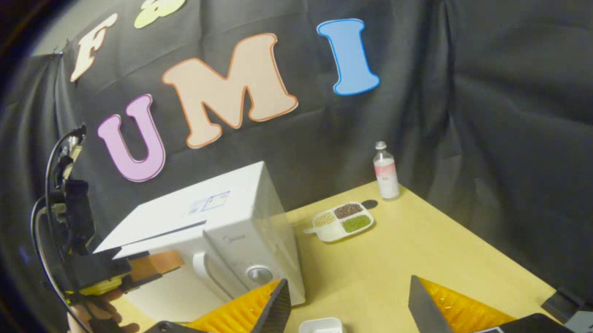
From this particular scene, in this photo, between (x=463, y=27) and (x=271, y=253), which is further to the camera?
(x=463, y=27)

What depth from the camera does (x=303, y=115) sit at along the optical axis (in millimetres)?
685

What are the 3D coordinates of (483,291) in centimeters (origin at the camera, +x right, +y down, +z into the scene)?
(28.9, 22.6, 23.0)

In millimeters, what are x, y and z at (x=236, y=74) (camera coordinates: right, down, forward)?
(-185, -300, 618)

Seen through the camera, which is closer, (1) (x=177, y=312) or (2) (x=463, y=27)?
(1) (x=177, y=312)

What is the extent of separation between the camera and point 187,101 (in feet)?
2.04

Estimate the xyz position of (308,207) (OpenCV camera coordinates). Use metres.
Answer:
(0.039, 0.148, 0.746)

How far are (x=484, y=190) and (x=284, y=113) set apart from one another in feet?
2.58

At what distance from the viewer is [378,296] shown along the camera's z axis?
0.33m

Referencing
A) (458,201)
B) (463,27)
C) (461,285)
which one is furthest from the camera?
(458,201)

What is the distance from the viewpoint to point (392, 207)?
578mm

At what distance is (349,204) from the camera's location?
66.2cm

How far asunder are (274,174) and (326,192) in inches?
7.26

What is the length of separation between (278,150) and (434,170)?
594 mm

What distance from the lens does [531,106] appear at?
0.40m

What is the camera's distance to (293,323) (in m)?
0.33

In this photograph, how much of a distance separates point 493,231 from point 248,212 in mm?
918

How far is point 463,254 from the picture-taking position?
0.33 meters

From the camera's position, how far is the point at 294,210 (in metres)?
0.76

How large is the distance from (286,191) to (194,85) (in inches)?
18.99

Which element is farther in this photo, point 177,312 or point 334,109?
point 334,109

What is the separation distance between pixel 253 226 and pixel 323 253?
0.27m

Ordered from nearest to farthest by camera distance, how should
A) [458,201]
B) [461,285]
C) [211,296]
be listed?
[461,285], [211,296], [458,201]
